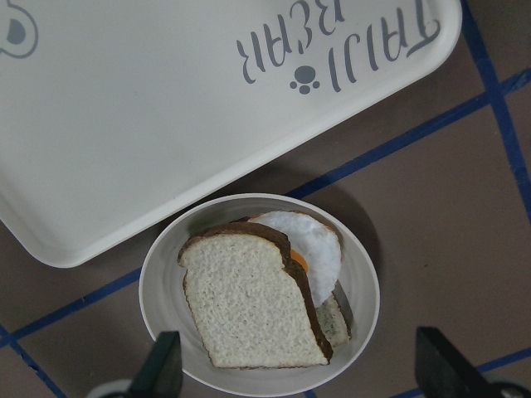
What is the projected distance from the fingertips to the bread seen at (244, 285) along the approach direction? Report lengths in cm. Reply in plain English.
Looking down the gripper's axis, the fingertips are behind the bread seen at (244, 285) by 13.5 cm.
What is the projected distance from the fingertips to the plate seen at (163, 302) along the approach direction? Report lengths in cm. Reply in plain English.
Looking down the gripper's axis, the fingertips are behind the plate seen at (163, 302) by 17.4 cm.
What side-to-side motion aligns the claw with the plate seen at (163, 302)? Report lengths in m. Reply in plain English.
Measured left/right from the fingertips, the plate seen at (163, 302) sits 0.104 m left.
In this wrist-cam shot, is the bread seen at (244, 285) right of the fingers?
nope
